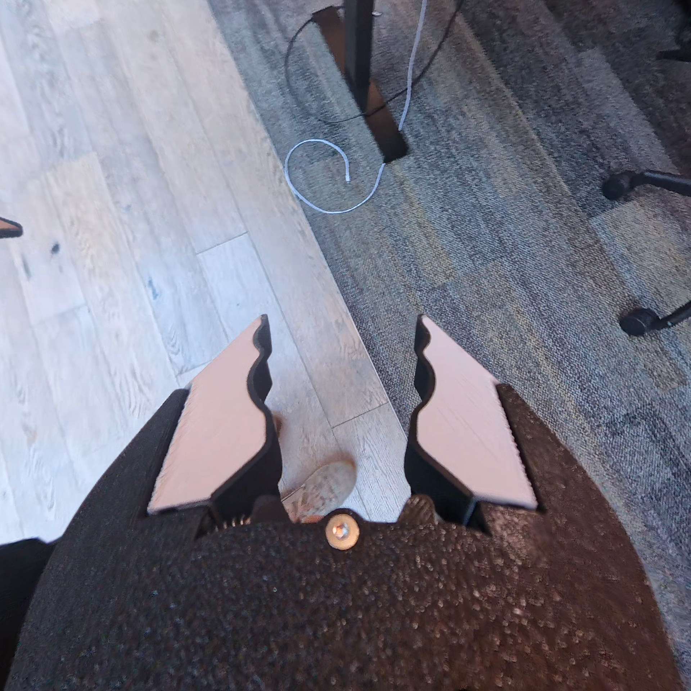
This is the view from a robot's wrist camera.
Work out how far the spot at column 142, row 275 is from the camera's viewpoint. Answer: 0.830 metres
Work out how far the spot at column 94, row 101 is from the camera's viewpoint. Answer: 0.914 metres
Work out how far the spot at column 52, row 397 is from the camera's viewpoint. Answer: 0.791 metres
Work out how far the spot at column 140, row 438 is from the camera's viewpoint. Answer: 0.073 metres
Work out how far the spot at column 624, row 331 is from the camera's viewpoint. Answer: 0.771 metres
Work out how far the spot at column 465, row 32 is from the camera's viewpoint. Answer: 0.920 metres
